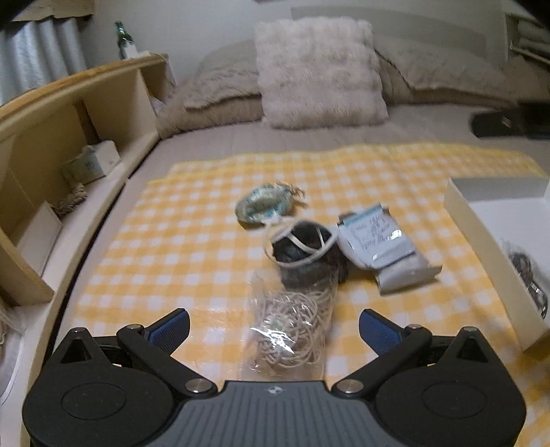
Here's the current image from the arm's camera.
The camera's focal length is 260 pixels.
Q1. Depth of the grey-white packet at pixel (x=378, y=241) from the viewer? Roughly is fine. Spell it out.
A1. twenty-nine centimetres

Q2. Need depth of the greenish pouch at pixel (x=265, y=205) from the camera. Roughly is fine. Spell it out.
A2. thirty-six centimetres

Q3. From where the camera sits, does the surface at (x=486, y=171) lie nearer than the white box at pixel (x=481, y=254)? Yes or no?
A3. no

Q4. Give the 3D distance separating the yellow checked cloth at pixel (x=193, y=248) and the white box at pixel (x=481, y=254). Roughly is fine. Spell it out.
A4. forty centimetres

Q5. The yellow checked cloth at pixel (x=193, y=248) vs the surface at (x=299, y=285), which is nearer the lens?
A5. the surface at (x=299, y=285)

